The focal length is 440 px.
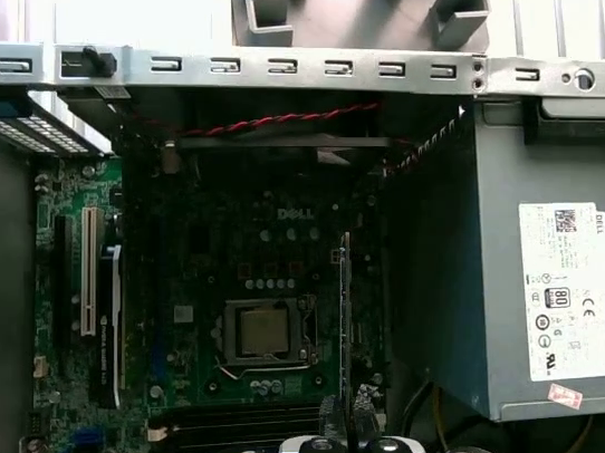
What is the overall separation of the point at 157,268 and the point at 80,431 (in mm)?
119

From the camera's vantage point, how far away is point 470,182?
0.20 meters

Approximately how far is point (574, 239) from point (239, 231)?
21.3 centimetres

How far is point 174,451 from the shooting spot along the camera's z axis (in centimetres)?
29.4

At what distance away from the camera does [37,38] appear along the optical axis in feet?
1.12

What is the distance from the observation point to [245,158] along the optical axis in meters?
0.22

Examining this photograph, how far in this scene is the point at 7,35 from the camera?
33.9cm

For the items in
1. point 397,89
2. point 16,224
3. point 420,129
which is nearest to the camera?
point 397,89

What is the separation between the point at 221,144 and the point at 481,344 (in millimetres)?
141

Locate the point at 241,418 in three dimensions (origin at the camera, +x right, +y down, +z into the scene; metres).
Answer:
(-0.043, 0.135, 0.307)

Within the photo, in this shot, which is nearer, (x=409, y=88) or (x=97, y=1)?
(x=409, y=88)

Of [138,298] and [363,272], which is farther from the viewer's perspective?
[363,272]

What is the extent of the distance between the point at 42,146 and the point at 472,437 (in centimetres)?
37.3

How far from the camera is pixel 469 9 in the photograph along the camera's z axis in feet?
1.11

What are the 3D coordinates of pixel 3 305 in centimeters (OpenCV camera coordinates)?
(-18.9, 5.0, 28.2)

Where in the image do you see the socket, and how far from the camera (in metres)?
[261,333], 0.313 metres

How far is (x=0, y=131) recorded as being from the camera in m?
0.26

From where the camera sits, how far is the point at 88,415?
0.988 feet

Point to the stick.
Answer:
[347, 301]
